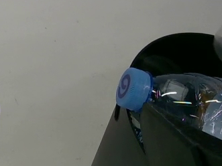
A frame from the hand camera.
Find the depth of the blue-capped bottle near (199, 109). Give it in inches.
8
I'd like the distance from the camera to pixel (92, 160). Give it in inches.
17
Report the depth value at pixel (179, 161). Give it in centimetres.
10
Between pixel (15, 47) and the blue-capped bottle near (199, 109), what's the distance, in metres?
0.44
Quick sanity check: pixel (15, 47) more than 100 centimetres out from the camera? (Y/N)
N.
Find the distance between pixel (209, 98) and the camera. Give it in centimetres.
21
